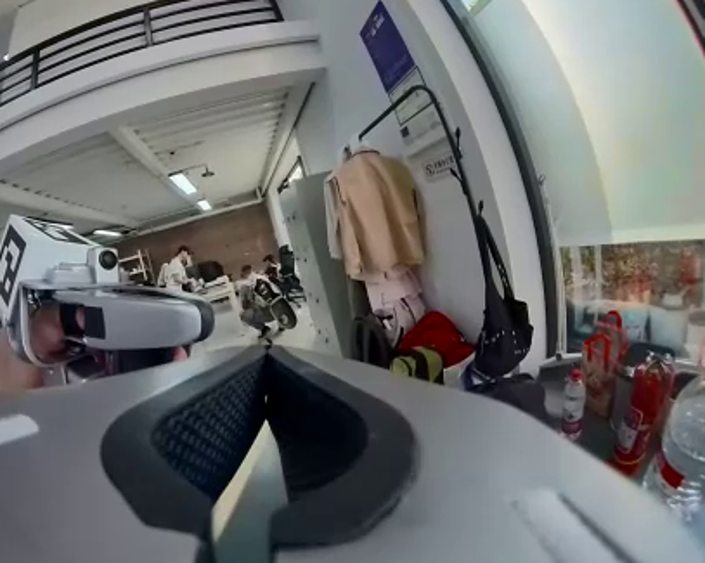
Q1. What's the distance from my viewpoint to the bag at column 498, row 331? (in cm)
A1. 98.4 centimetres

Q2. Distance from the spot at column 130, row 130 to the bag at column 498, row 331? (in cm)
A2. 331.0 centimetres

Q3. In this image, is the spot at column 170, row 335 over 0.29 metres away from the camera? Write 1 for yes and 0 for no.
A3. 0

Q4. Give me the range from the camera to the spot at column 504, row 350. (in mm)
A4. 954 millimetres

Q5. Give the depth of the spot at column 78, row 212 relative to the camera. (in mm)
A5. 3112 millimetres

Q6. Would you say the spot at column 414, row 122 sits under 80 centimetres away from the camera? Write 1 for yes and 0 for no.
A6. 0

